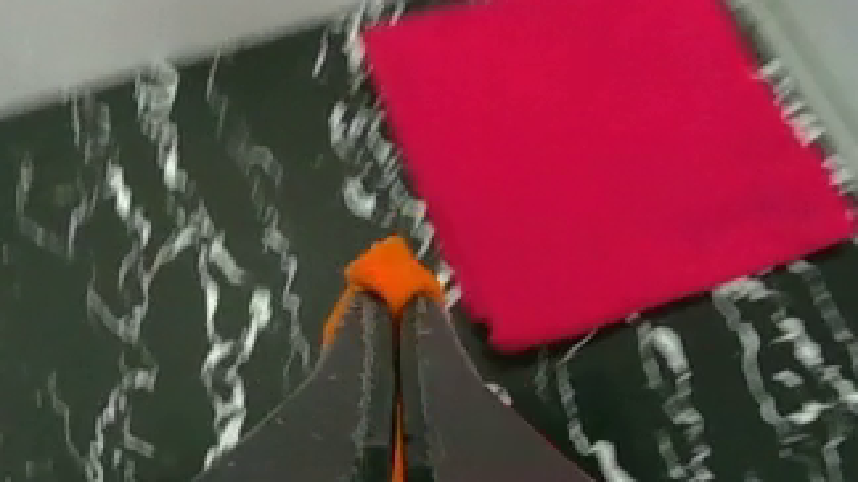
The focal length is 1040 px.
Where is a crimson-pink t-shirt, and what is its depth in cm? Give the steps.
Location: (594, 141)
Edge pixels: (422, 200), (766, 78)
Size in the image = √((766 - 422)² + (200 - 78)²) = 365 px
Physical size ≈ 22.6 cm
Depth = focal length · physical size / size in the image = 1040 · 22.6 / 365 = 64.4 cm
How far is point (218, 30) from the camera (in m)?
0.656
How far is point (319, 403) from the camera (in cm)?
10.3
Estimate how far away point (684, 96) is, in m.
0.625
